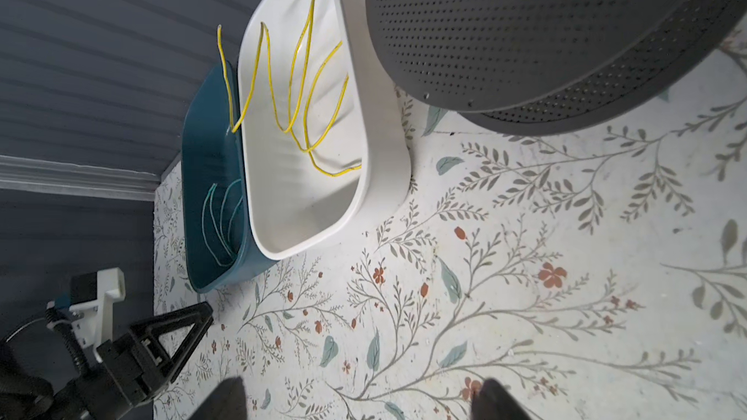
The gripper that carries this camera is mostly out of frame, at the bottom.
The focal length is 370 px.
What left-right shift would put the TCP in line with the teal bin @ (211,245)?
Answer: left: 7.4 inches
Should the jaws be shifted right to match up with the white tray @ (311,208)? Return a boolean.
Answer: false
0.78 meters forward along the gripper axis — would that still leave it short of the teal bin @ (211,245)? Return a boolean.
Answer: false
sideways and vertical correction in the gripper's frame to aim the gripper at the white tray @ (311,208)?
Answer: left: 1.8 inches, down: 4.0 inches
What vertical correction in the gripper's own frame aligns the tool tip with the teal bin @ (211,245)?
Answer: down: 7.5 inches
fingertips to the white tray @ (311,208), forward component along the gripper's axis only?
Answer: about 10.7 inches
